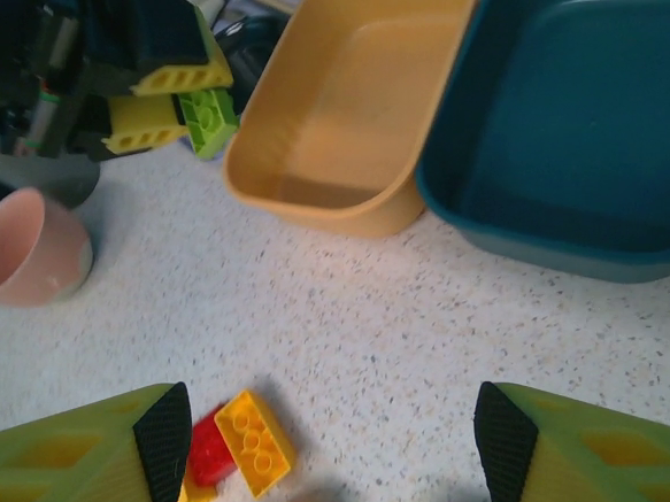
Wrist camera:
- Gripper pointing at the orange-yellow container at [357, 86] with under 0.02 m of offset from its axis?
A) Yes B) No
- B
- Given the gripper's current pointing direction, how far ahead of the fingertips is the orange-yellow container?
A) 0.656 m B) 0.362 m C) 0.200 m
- B
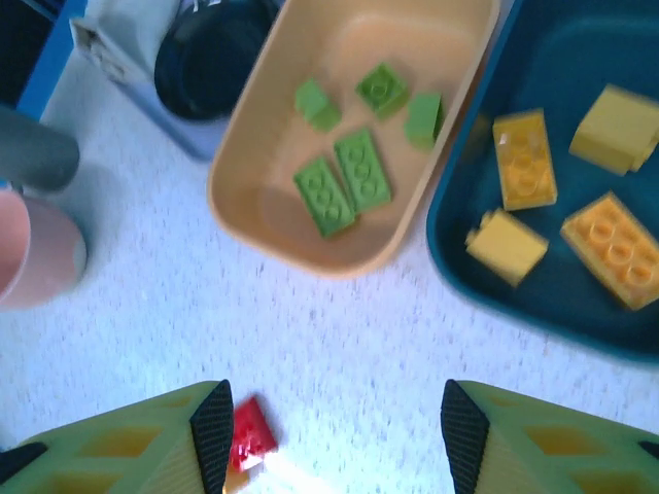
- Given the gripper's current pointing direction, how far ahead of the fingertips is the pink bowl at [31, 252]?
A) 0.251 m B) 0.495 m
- A
